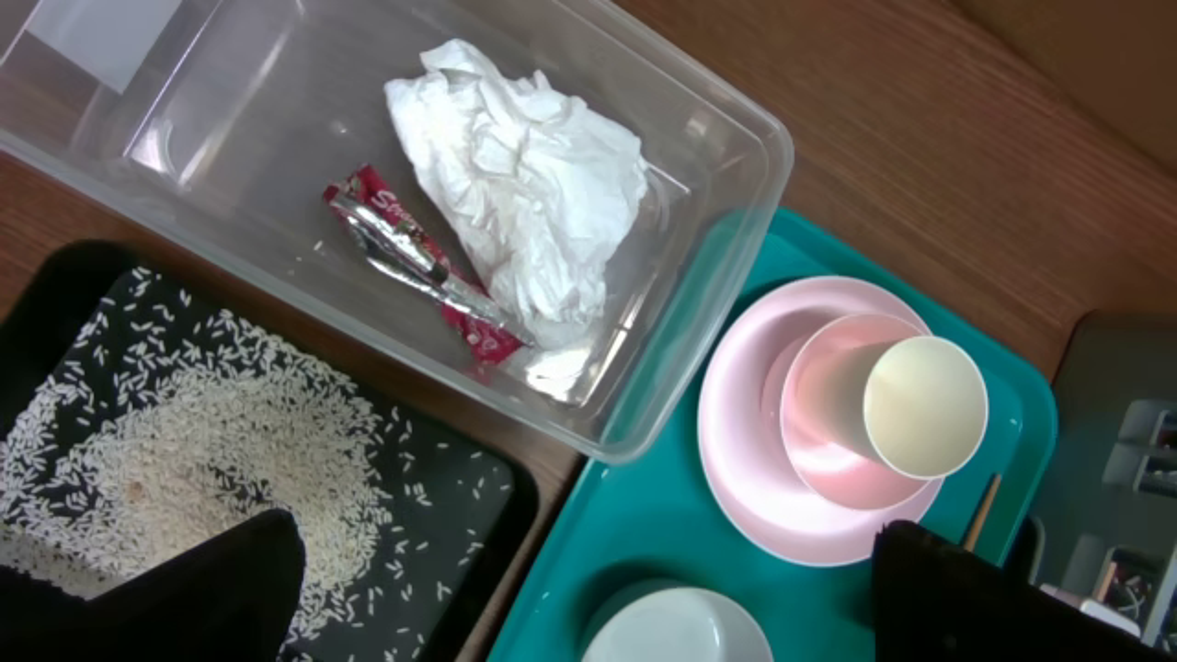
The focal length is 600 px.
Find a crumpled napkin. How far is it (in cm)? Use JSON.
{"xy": [525, 184], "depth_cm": 31.9}
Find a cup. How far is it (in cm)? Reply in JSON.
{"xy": [920, 405], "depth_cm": 32.9}
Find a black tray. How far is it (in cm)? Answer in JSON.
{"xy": [56, 331], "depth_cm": 31.1}
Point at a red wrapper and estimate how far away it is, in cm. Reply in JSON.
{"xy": [414, 258], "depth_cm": 30.2}
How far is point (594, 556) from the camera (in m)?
0.372
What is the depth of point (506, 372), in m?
0.359
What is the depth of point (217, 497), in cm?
32.8
